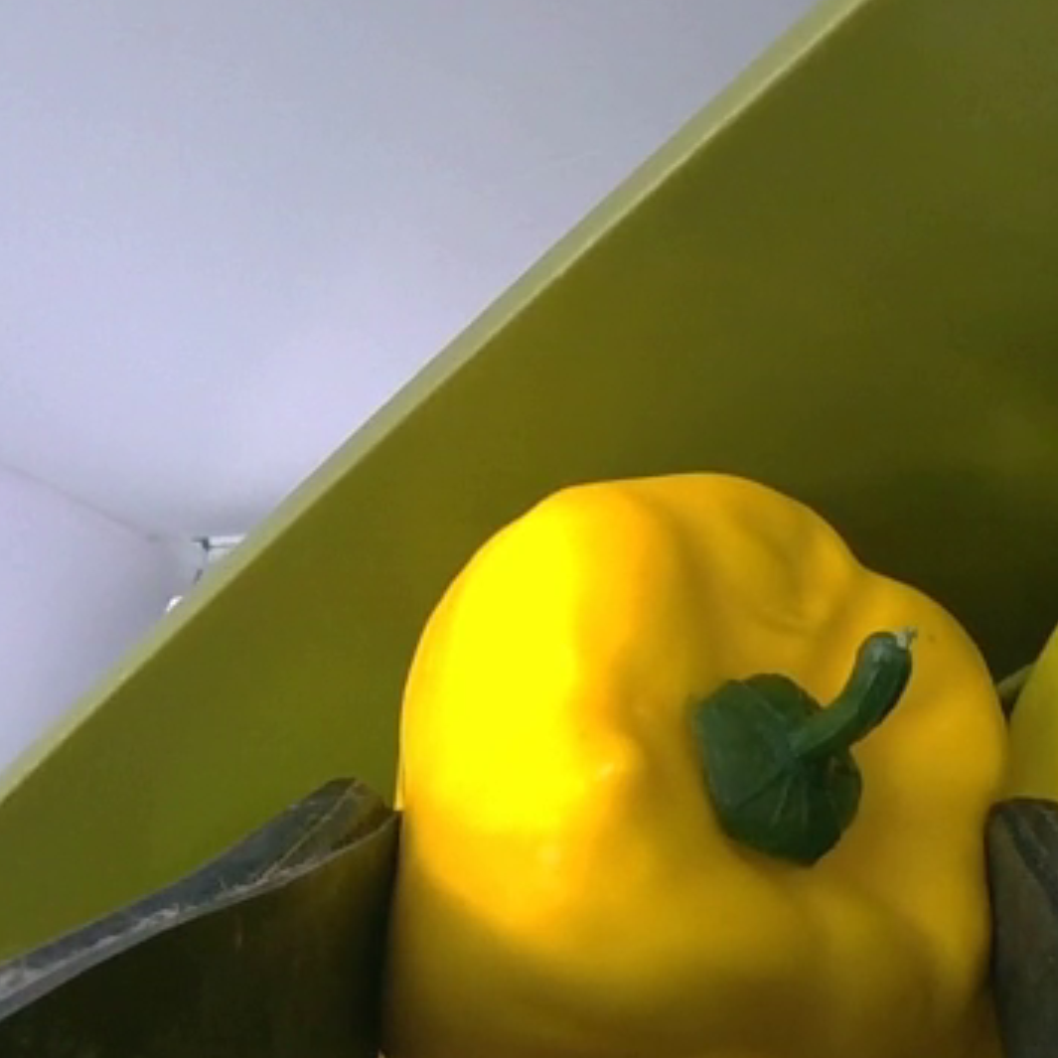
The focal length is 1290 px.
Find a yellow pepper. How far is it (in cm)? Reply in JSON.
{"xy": [704, 725], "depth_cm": 11.9}
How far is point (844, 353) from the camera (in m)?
0.159
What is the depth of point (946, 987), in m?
0.127
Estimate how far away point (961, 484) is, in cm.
18.1
